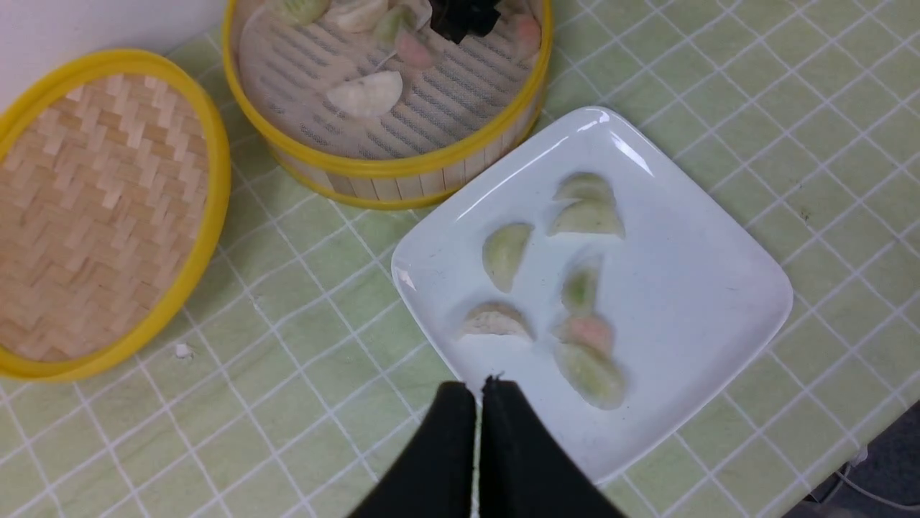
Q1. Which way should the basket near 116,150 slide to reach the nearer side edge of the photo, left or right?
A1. left

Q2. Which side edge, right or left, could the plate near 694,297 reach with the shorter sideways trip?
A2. right

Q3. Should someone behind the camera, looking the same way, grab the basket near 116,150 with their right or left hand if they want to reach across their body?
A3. right

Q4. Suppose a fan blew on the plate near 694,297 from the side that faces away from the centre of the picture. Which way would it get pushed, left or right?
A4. left

